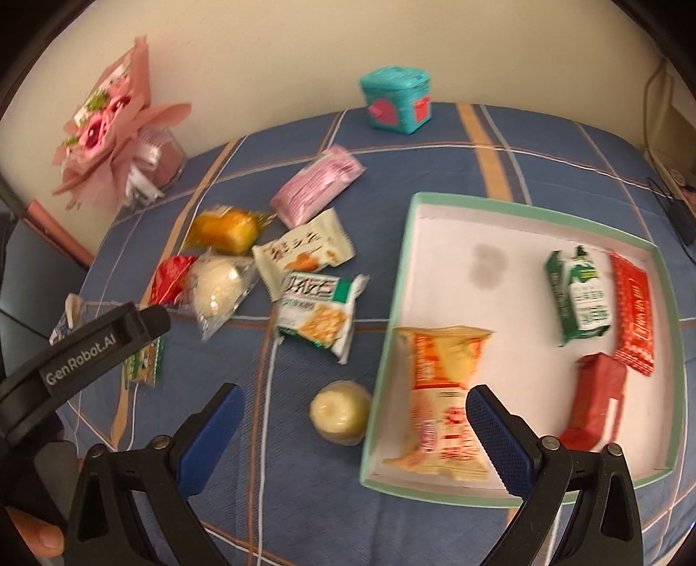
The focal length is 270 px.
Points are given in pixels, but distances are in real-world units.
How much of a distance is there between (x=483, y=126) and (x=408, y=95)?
0.121m

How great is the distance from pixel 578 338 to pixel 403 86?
1.053 feet

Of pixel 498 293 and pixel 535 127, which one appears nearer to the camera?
pixel 498 293

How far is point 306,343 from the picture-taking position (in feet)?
0.696

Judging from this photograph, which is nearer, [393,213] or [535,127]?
[393,213]

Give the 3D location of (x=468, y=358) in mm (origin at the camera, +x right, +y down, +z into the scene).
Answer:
(68, 30, 146)

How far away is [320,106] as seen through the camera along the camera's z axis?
0.394 metres

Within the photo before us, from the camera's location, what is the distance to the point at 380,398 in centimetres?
15.9

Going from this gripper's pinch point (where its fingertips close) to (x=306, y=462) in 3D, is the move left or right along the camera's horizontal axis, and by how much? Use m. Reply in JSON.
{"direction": "left", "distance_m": 0.035}

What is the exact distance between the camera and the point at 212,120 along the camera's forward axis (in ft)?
1.327

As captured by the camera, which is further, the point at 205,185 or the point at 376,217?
the point at 205,185

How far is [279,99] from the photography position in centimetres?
38.1

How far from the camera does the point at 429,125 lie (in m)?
0.303

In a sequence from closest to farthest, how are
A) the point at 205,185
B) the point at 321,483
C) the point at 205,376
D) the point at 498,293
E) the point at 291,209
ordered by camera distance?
the point at 321,483
the point at 498,293
the point at 205,376
the point at 291,209
the point at 205,185

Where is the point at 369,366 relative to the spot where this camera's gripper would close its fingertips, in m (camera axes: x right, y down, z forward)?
(0.012, 0.008, 0.064)

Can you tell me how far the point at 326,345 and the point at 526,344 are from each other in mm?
151

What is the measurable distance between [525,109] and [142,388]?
0.716 metres

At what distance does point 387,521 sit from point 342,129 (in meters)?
0.459

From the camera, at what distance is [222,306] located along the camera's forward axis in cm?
21.4

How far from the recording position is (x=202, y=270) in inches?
8.58

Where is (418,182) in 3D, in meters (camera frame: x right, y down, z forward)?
(0.069, -0.130, 0.253)

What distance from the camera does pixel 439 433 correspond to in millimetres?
126

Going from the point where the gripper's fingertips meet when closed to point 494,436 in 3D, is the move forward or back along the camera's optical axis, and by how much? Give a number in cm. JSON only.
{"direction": "back", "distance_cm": 5.3}

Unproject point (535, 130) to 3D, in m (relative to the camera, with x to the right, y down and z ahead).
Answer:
(0.273, -0.262, 0.263)

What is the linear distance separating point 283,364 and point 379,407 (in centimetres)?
9.1

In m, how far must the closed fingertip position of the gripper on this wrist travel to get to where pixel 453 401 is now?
0.056

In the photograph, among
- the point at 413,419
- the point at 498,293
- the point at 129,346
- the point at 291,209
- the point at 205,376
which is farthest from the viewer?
the point at 291,209
